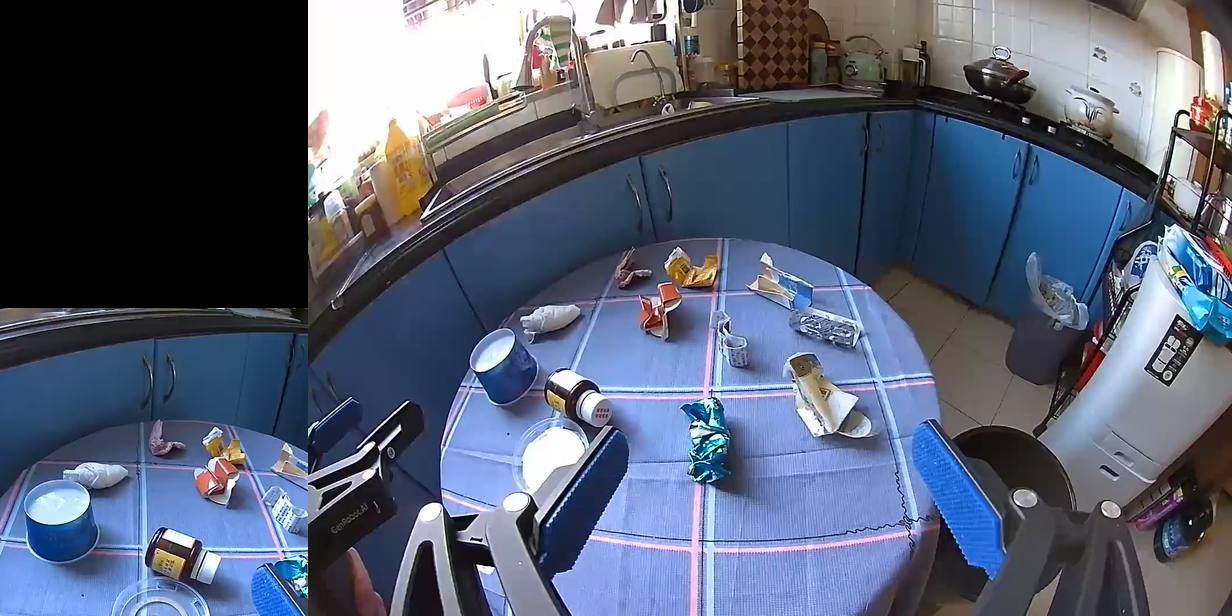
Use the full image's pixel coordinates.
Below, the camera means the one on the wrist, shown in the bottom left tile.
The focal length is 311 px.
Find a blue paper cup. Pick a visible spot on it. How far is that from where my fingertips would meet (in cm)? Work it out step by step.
Where the fingertips would meet: at (122, 566), depth ≈ 13.1 cm
Blue paper cup: at (60, 527), depth ≈ 29.6 cm
Ahead = object depth - fingertip depth = 29.6 - 13.1 = 16.5 cm
Right of the fingertips ≈ -6.1 cm
Down from the fingertips ≈ 0.7 cm
Total distance = √(ahead² + right² + down²) = √(16.5² + (-6.1)² + 0.7²) = 17.6 cm
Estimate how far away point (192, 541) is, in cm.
28.8
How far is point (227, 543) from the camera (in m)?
0.342
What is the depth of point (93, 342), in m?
0.478
